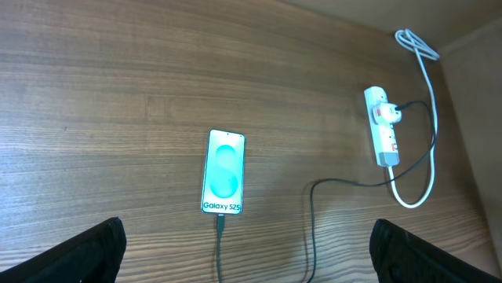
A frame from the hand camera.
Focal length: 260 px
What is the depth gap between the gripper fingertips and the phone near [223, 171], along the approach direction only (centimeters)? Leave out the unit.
30.5
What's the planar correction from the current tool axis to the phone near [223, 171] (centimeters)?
left: 4.8, down: 17.0
